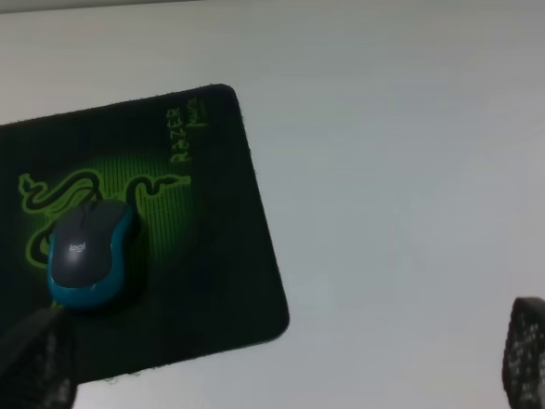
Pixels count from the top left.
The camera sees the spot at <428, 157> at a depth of 47 centimetres.
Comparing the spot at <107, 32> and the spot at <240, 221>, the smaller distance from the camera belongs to the spot at <240, 221>.
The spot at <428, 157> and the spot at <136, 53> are 32 centimetres apart.
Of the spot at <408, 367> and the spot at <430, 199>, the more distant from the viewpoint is the spot at <430, 199>.
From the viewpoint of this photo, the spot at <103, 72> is 57 centimetres away.
